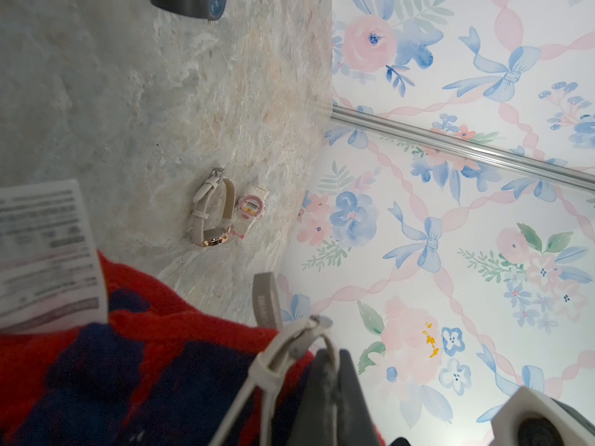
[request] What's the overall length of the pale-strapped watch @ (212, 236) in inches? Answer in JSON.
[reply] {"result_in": 2.8}
